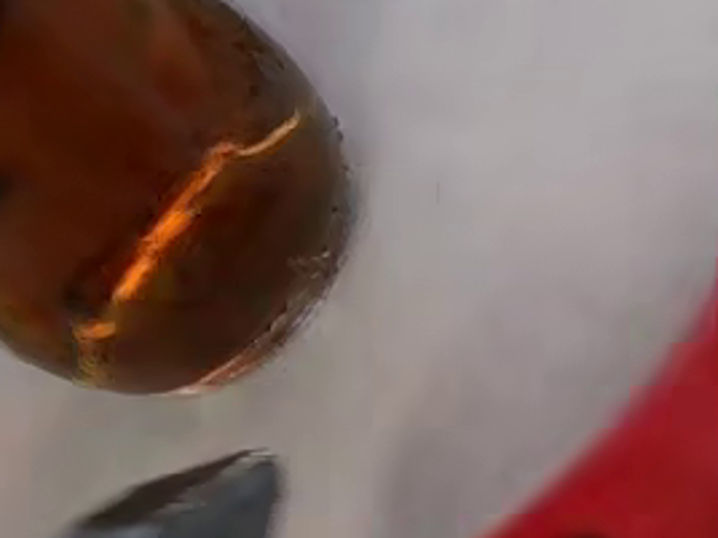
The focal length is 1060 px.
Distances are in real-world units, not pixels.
Operator: Please give distance of point x=395, y=242 from point x=116, y=242.
Robot: Approximately 3.6 centimetres.
Operator: Tell which is farther away: point x=111, y=365 or point x=54, y=46.
Robot: That's point x=111, y=365.
Operator: What's the length of the vector from point x=54, y=46 to point x=41, y=84?
Robot: ~0.4 centimetres
Operator: what depth is point x=638, y=159 at
Robot: Looks like 12.9 centimetres.
